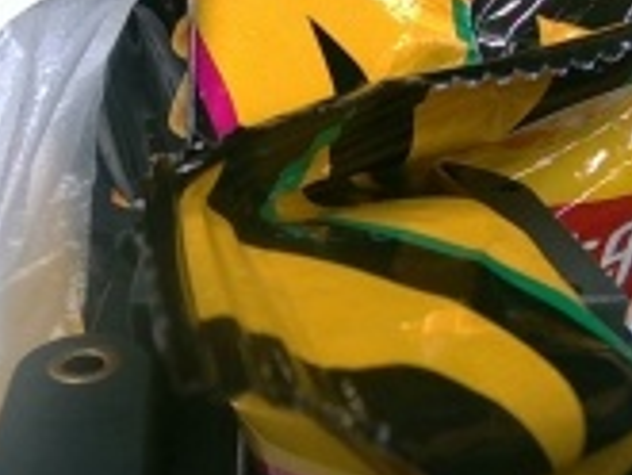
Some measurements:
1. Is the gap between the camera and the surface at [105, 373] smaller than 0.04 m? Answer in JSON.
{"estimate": false}
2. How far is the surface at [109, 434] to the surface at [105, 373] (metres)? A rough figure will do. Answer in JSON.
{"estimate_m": 0.01}
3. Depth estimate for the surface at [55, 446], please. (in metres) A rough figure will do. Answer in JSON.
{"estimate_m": 0.07}
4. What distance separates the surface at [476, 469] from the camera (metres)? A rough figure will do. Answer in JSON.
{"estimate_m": 0.06}
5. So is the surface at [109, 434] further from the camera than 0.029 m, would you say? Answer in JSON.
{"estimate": true}
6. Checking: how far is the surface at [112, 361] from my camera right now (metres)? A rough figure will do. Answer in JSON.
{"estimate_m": 0.08}
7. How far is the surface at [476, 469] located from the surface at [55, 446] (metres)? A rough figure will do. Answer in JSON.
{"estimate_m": 0.03}
